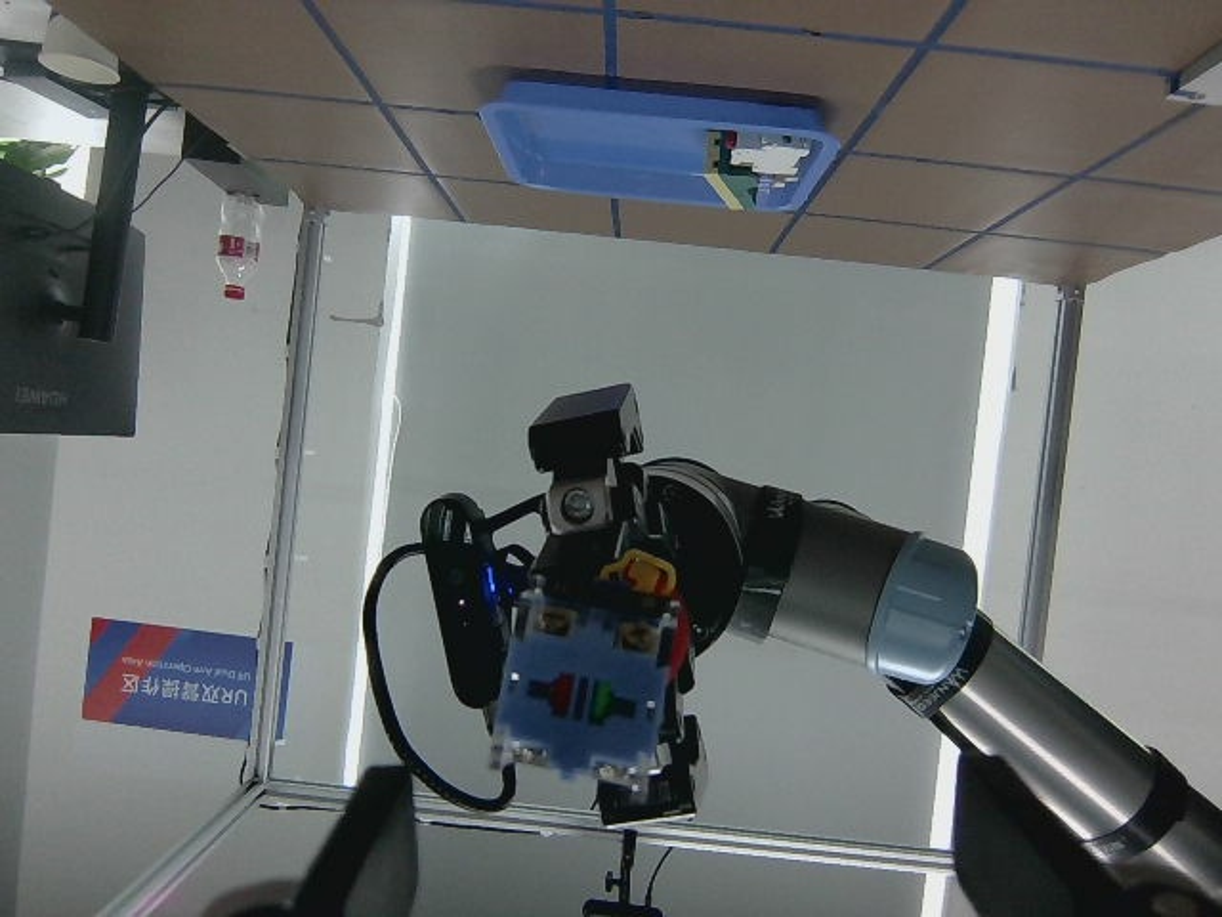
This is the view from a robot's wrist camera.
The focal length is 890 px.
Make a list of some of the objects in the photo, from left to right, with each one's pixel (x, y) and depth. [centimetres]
black computer monitor: [54, 379]; 113.7 cm
blue red sign: [191, 681]; 246.2 cm
clear plastic bottle: [237, 255]; 135.5 cm
blue plastic tray: [602, 142]; 94.2 cm
white electrical component: [779, 157]; 84.0 cm

